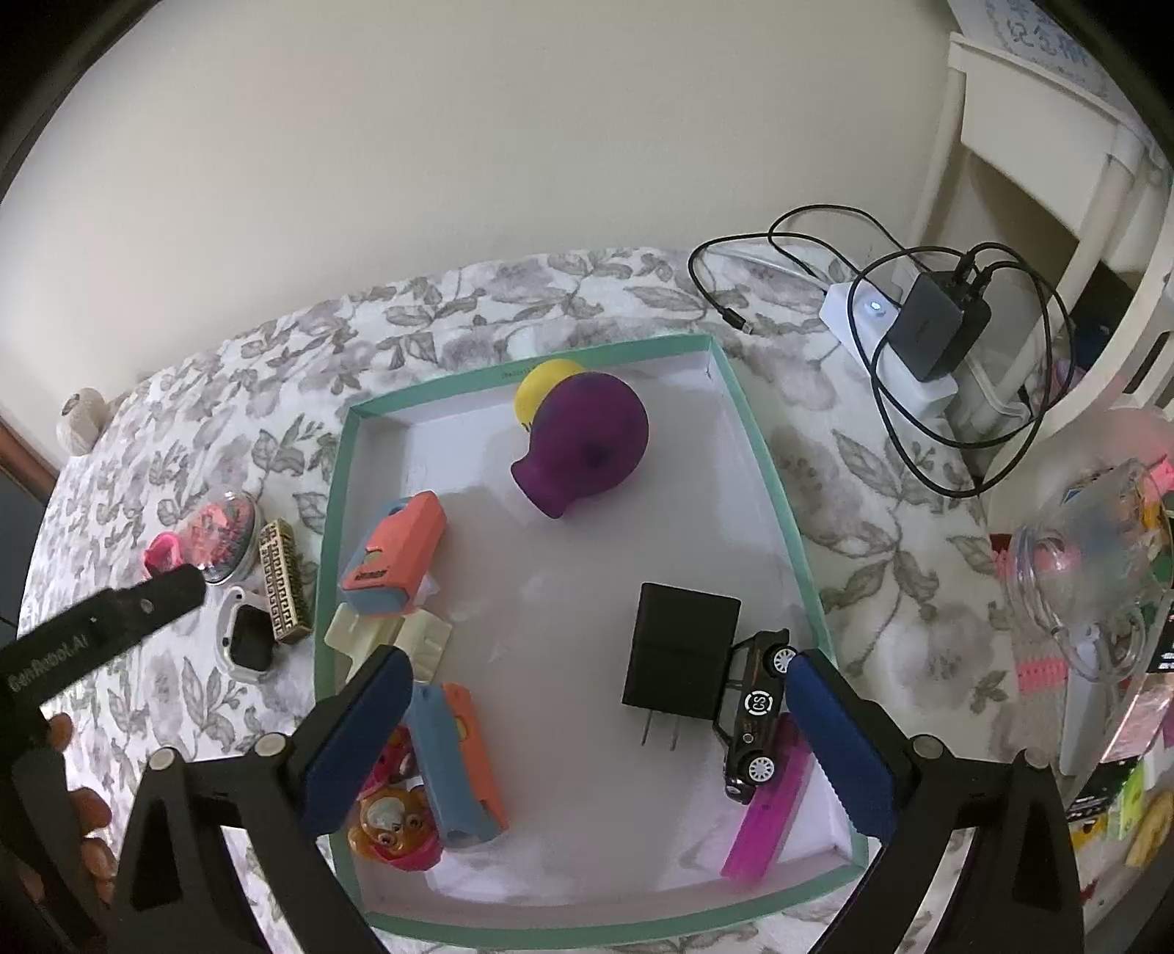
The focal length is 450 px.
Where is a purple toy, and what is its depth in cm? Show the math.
Position in the image: (588, 432)
Opposite edges: (522, 490), (634, 394)
Size in pixels = √((634 − 522)² + (490 − 394)²) = 148 px
Actual size ≈ 6.8 cm
Distance from the camera = focal length × actual size / size in pixels = 450 × 6.8 / 148 = 20.7 cm
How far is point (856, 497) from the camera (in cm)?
22.3
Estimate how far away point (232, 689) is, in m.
0.201
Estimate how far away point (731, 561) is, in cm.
21.2
